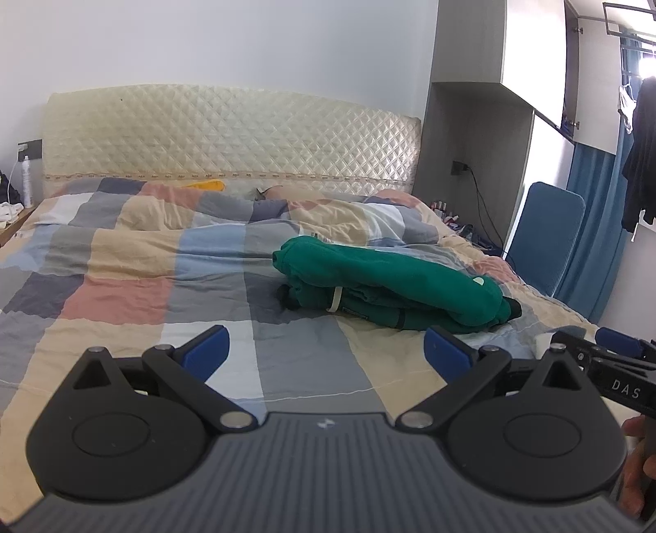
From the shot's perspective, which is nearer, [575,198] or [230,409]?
[230,409]

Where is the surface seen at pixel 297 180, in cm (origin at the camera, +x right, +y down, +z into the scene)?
(-13.9, -35.9, 132.7)

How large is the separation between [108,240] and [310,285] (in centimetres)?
54.7

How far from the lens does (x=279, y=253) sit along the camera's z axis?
23.10 inches

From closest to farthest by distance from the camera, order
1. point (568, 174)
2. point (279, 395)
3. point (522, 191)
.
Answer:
point (279, 395) → point (522, 191) → point (568, 174)

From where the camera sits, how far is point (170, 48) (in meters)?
0.95

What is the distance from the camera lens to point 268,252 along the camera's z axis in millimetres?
789

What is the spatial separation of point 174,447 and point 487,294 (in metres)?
0.62

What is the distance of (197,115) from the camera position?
106.1cm

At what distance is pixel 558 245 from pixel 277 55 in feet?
5.32

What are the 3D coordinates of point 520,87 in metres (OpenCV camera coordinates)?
(0.946, -0.864, 1.114)

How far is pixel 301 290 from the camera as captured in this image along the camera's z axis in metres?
0.57

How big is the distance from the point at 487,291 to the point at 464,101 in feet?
4.91

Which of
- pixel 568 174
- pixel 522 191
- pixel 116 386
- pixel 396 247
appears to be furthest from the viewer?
pixel 568 174

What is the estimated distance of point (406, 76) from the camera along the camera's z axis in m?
1.44

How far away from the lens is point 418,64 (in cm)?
143.0

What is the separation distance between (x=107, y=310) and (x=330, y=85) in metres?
1.33

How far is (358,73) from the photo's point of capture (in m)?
1.34

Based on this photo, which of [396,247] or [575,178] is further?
[575,178]

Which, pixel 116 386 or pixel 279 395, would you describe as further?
pixel 279 395

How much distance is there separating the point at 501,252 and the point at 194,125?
1.67 meters

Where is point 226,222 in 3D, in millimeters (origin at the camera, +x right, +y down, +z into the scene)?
(-287, -111, 827)

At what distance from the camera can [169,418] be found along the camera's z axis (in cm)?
5.6
